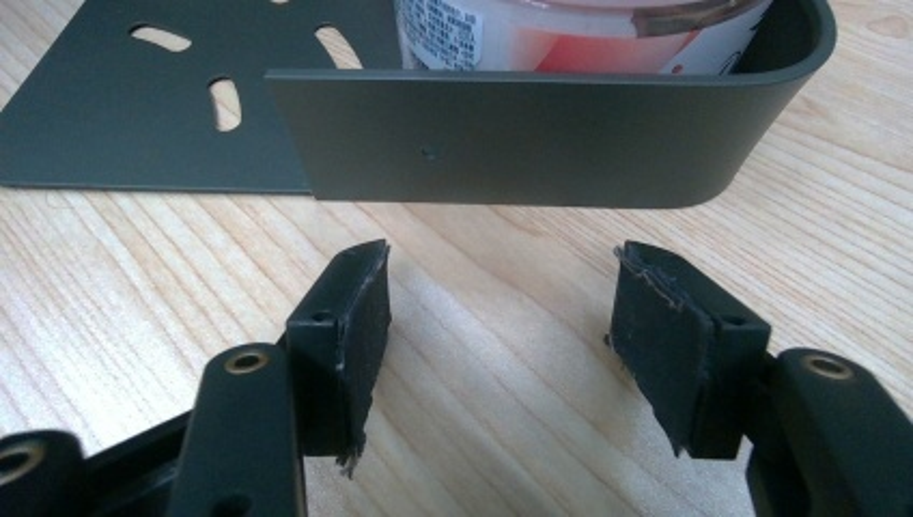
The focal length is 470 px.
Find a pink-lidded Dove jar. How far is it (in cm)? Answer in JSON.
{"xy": [582, 37], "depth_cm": 8.8}
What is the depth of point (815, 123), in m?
0.142
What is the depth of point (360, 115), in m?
0.100
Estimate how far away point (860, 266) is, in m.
0.117
